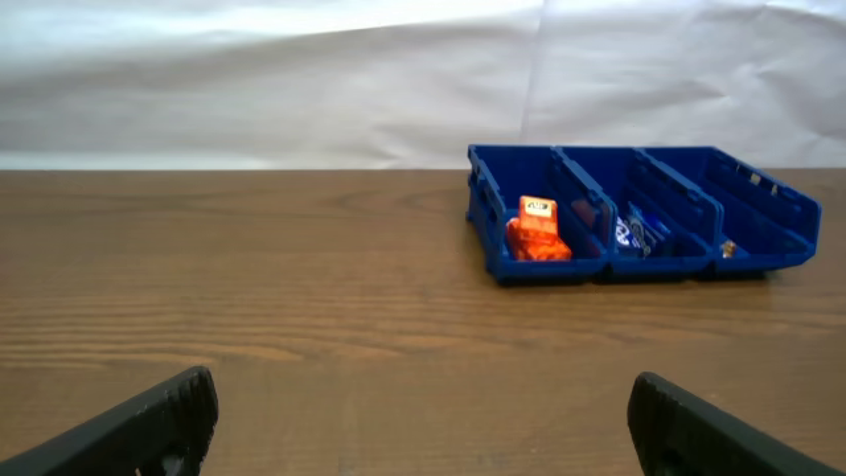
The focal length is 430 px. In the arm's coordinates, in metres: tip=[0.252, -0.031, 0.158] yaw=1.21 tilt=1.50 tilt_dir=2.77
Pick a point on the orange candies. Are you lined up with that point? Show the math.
Orange candies: at (538, 229)
Going straight down, the gripper lands: below the picture
Offset right in the picture: about 0.105 m
Offset up in the picture: about 0.292 m
Picture right, in the arm's axes = (cos(yaw), sin(yaw)) = (cos(1.21), sin(1.21)) = (0.353, 0.936)
Picture up, in the arm's axes = (-sin(yaw), cos(yaw)) = (-0.936, 0.353)
Move = offset right * picture right + offset up * picture up = 0.105 * (0.353, 0.936) + 0.292 * (-0.936, 0.353) = (-0.236, 0.201) m
New position = tip + move = (0.252, -0.031) + (-0.236, 0.201) = (0.016, 0.170) m
Distance to move = sqrt((-0.236)^2 + 0.201^2) = 0.310 m
Lined up (within 0.02 m)? 0.310 >= 0.02, so no
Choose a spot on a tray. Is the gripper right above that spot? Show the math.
Tray: at (555, 270)
Going straight down, the gripper lands: below the picture
Offset right in the picture: about 0.115 m
Offset up in the picture: about 0.250 m
Picture right, in the arm's axes = (cos(yaw), sin(yaw)) = (cos(1.21), sin(1.21)) = (0.353, 0.936)
Picture up, in the arm's axes = (-sin(yaw), cos(yaw)) = (-0.936, 0.353)
Move = offset right * picture right + offset up * picture up = 0.115 * (0.353, 0.936) + 0.250 * (-0.936, 0.353) = (-0.193, 0.196) m
New position = tip + move = (0.252, -0.031) + (-0.193, 0.196) = (0.059, 0.165) m
Distance to move = sqrt((-0.193)^2 + 0.196^2) = 0.275 m
Lined up (within 0.02 m)? 0.275 >= 0.02, so no
